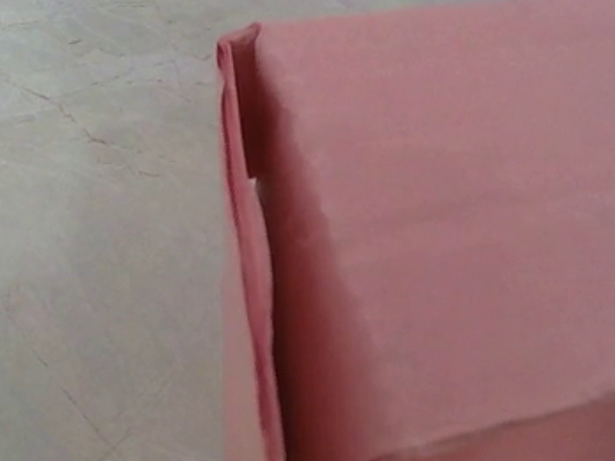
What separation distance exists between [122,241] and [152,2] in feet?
0.226

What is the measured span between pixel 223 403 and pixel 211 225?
4.1cm

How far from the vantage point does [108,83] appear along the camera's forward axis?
171mm

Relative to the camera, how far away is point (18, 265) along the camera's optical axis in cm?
14.7

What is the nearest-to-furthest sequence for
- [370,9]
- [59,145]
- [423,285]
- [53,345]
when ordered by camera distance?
1. [423,285]
2. [53,345]
3. [59,145]
4. [370,9]

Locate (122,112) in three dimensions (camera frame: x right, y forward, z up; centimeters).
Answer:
(-4.5, 16.8, 2.8)

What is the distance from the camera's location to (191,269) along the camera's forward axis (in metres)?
0.153

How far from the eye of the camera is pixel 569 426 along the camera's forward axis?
146 mm

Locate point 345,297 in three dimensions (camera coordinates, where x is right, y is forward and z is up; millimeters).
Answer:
(4, 75, -7)

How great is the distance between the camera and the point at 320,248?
0.080 m

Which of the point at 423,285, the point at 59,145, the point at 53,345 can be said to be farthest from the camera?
the point at 59,145

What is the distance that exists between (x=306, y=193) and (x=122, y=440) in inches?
3.03

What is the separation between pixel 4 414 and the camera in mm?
133

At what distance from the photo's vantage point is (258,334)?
0.069m

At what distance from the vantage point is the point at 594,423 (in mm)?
148

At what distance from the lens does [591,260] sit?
0.083 meters

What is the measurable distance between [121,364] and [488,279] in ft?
0.292

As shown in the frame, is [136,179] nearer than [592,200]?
No

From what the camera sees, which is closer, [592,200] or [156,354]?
[592,200]

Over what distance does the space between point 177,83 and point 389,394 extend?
0.414 feet

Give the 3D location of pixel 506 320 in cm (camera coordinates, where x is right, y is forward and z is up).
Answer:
(2.1, 7.5, -1.0)

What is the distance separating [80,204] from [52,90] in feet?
0.105
